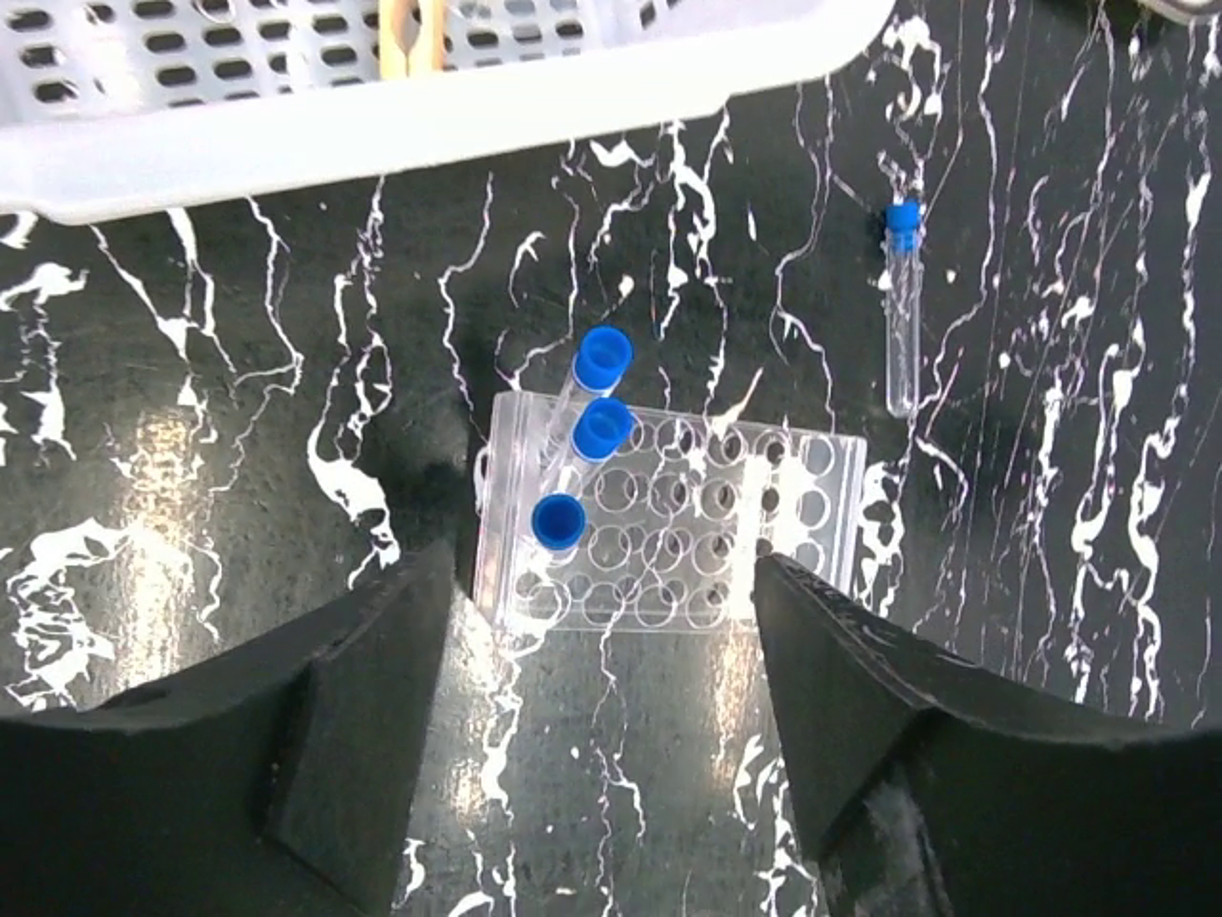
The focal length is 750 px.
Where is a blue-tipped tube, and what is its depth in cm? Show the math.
Position in the image: (902, 214)
Edges: (904, 203), (904, 417)
Span in pixels = 417 - 203 = 214 px
True span ≈ 8.8 cm
Distance from the camera = focal length × true span / span in pixels = 750 × 8.8 / 214 = 30.8 cm
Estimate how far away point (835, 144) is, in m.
0.304
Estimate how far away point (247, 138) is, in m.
0.136
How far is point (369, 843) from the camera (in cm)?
9.4
